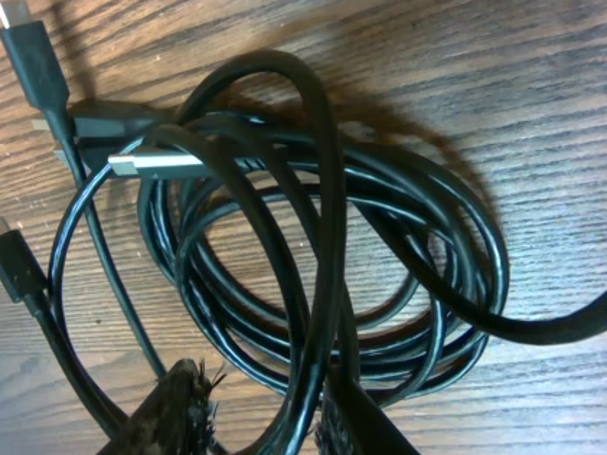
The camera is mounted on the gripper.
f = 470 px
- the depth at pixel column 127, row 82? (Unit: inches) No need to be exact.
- I'd estimate 6 inches.
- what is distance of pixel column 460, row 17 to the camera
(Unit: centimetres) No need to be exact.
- Its depth is about 12 centimetres.
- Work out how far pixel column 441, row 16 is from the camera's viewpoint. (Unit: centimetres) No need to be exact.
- It's 12 centimetres away.
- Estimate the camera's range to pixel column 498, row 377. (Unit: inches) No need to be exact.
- About 7 inches from the camera.
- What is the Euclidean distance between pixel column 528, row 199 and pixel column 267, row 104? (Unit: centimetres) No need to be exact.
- Straight line: 8 centimetres.
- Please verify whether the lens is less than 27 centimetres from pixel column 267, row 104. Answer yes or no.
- yes
